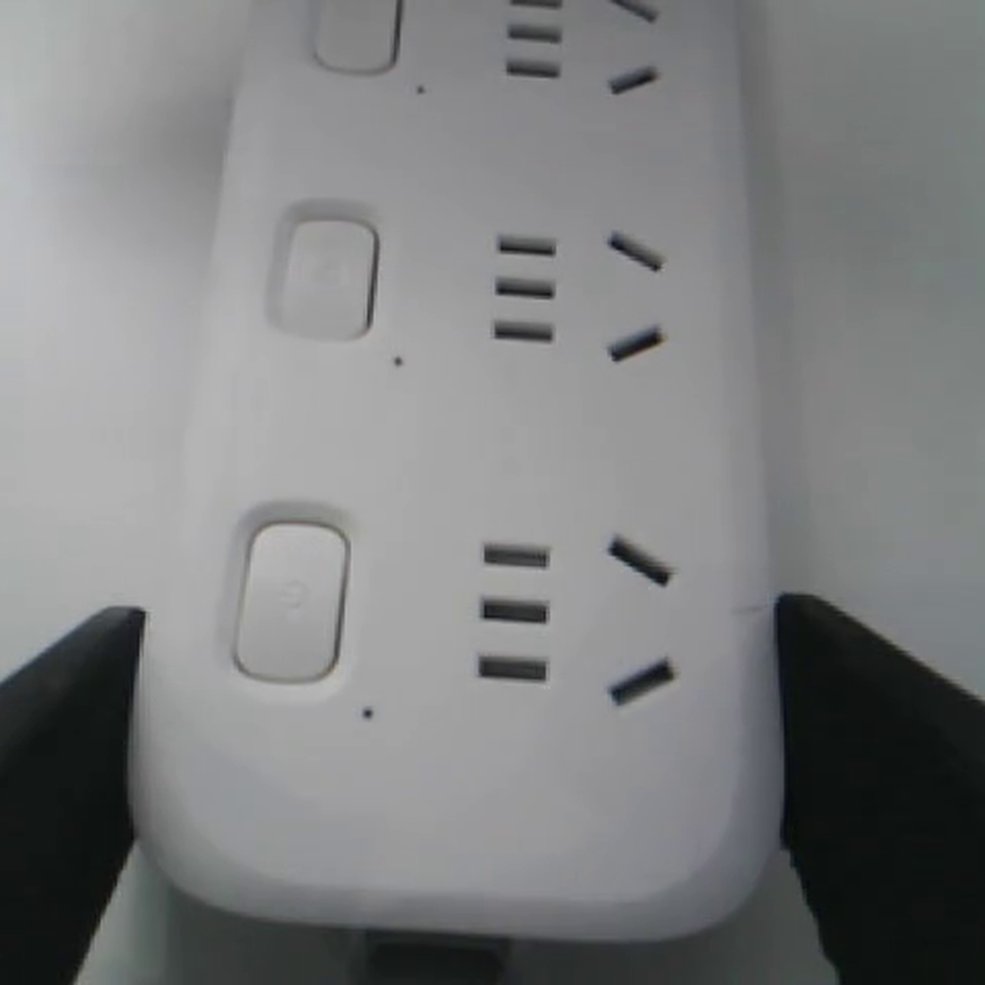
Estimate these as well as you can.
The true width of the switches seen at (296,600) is 1 cm.
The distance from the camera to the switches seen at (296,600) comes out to 11 cm.
